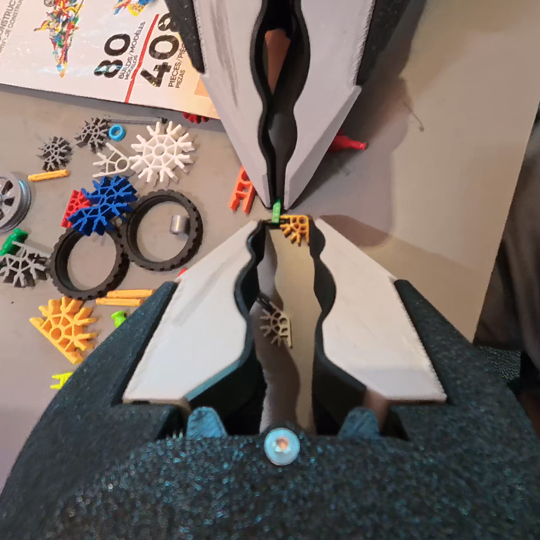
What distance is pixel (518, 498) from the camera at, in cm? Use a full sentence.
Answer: In camera coordinates, pixel (518, 498) has a depth of 4.8 centimetres.
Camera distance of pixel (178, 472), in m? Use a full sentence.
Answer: Seen from the camera, pixel (178, 472) lies at a depth of 0.051 metres.
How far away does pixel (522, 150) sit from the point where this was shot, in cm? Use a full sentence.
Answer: Relative to the camera, pixel (522, 150) sits at a depth of 13.4 centimetres.
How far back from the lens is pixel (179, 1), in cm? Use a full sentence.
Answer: From the lens, pixel (179, 1) is about 10.0 centimetres away.
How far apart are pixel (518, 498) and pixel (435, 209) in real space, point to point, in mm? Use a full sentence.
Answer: The 3D distance between pixel (518, 498) and pixel (435, 209) comes to 120 millimetres.
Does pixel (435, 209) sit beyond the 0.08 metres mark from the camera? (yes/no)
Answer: yes
